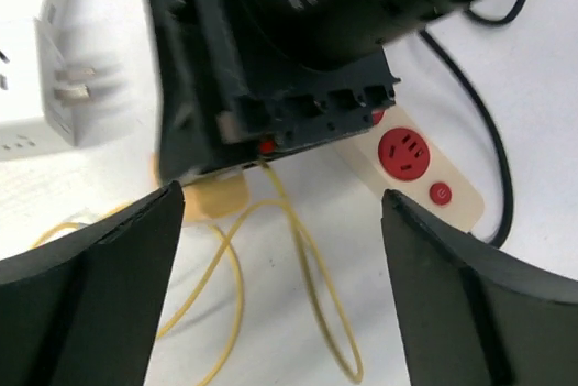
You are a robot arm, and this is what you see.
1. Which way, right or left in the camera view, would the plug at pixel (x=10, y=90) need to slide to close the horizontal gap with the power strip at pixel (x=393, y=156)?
right
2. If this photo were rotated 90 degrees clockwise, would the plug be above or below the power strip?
above
